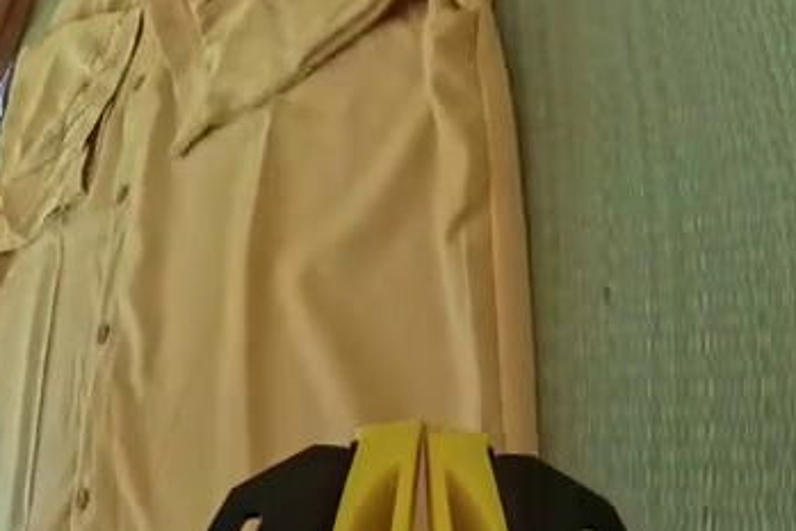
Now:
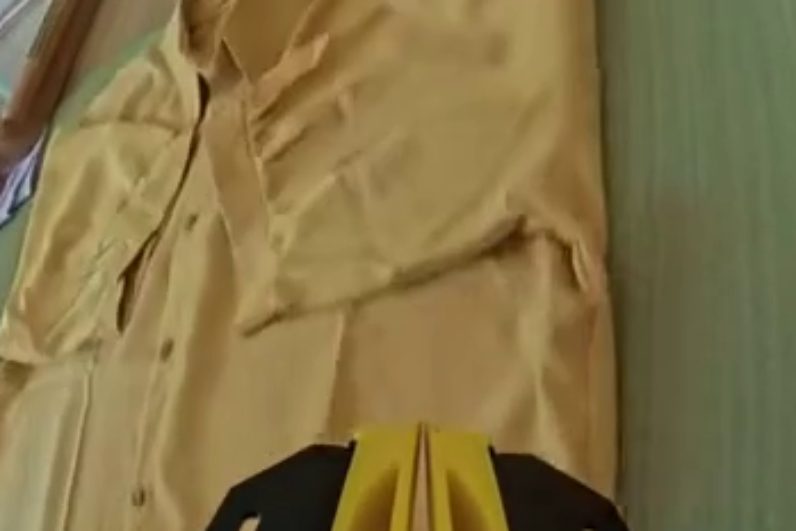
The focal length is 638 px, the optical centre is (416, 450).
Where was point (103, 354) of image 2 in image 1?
[71, 215]
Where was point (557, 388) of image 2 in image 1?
[449, 91]
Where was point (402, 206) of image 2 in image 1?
[315, 1]
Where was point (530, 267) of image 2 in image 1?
[424, 11]
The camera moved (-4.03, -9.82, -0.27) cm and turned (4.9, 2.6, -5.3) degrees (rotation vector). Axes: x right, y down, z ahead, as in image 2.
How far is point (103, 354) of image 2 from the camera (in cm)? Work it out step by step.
Same point in image 1: (71, 215)
Lens distortion: too large to triangulate
Depth ≈ 45.2 cm
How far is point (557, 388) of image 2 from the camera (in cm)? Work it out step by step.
Same point in image 1: (449, 91)
Lens distortion: too large to triangulate
Depth ≈ 25.1 cm
